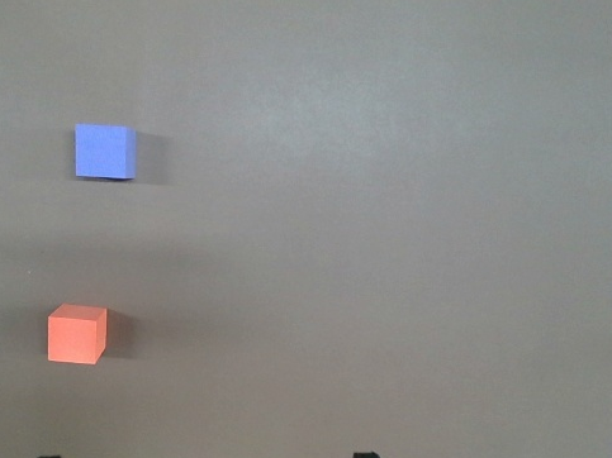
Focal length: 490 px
1. Compute the depth of the orange block at (76, 327) in camera coordinates.
A) 1217 mm
B) 625 mm
C) 321 mm
B
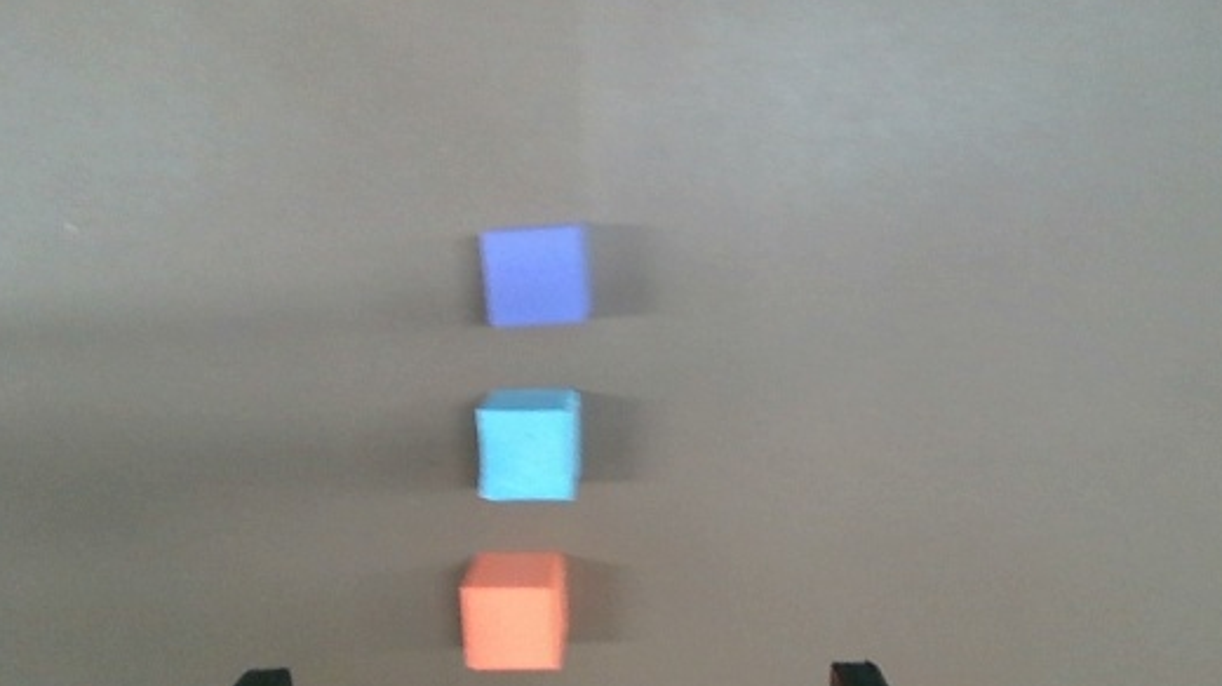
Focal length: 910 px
2. Compute the depth of the blue block at (527, 426) in camera coordinates.
A) 69 mm
B) 290 mm
C) 142 mm
D) 591 mm
D
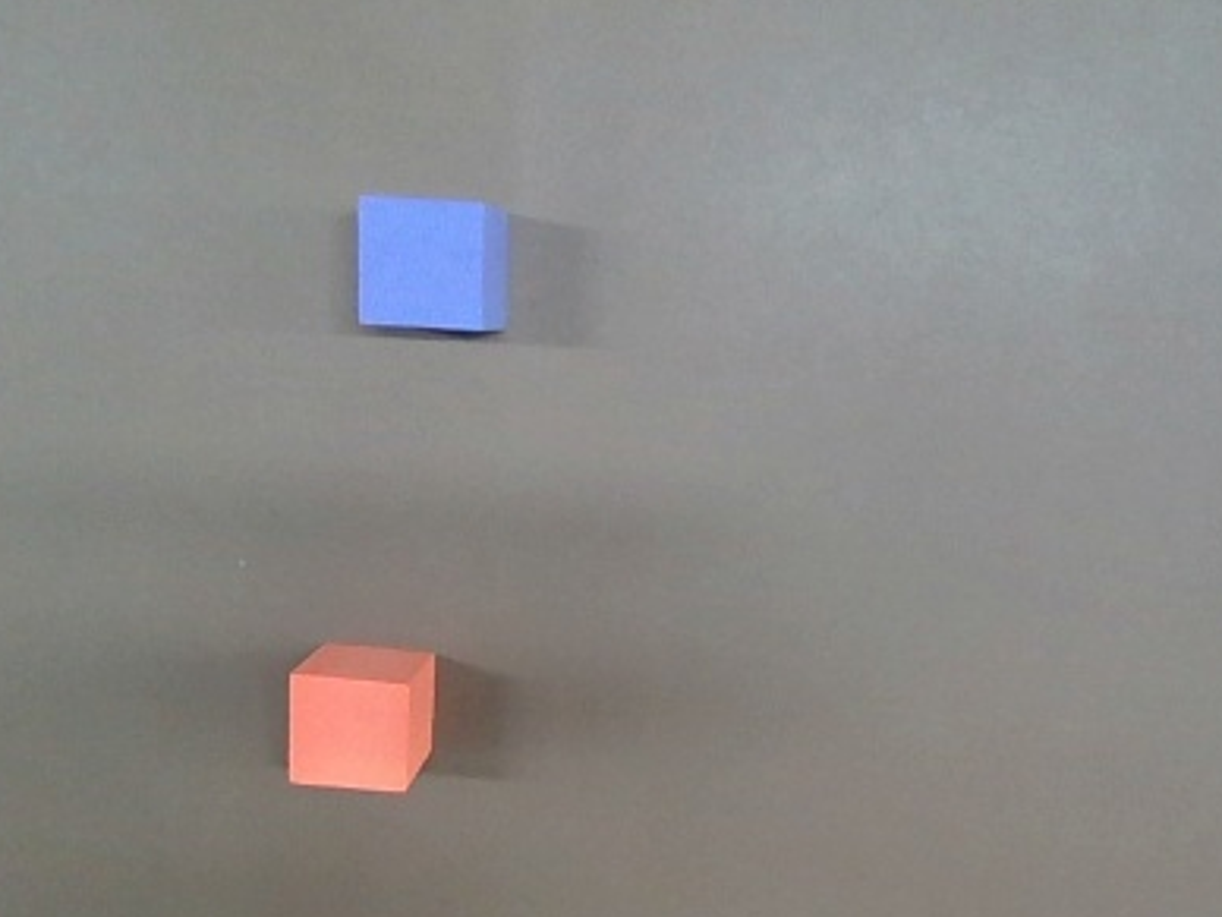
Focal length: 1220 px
3. Compute the depth of the blue block at (429, 253) in camera coordinates.
A) 573 mm
B) 915 mm
A
